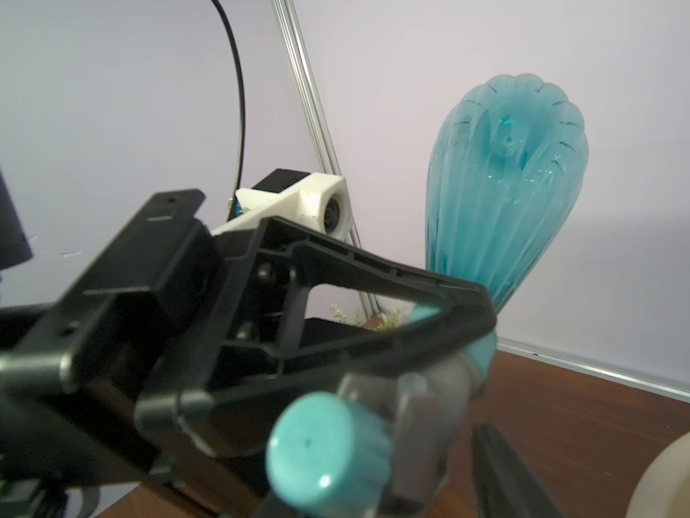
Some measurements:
Q: the depth at the spot at pixel (x=6, y=390)? Measure in cm. Use a full sentence.
A: The estimated depth of the spot at pixel (x=6, y=390) from the camera is 7.6 cm.
Q: What's the as-the-crow-flies distance from the spot at pixel (x=649, y=377) to the spot at pixel (x=6, y=390)? Measure in cm. Use a full sentence.
A: The distance separating the spot at pixel (x=649, y=377) and the spot at pixel (x=6, y=390) is roughly 57.5 cm.
Q: how much further back is the spot at pixel (x=620, y=468) compared to the spot at pixel (x=144, y=316)
Measure in cm. Use a full sentence.
A: The offset in depth of the spot at pixel (x=620, y=468) relative to the spot at pixel (x=144, y=316) is 23.7 cm.
Q: How far from the camera would you say the spot at pixel (x=649, y=377) is? Measure in cm. Use a full sentence.
A: The distance between the camera and the spot at pixel (x=649, y=377) comes out to 39.0 cm.
Q: Distance of the spot at pixel (x=334, y=419) from the lens? Measure in cm. Use a full sentence.
A: Looking through the camera, the spot at pixel (x=334, y=419) is about 6.4 cm away.
Q: How far is the spot at pixel (x=5, y=18) from me, looking through this camera? Measure in cm. Use a full sentence.
A: Relative to the camera, the spot at pixel (x=5, y=18) sits at a depth of 48.3 cm.
Q: I'd like the distance from the camera to the spot at pixel (x=651, y=237). Measure in cm. Use a full sentence.
A: From the viewpoint of this photo, the spot at pixel (x=651, y=237) is 34.5 cm away.
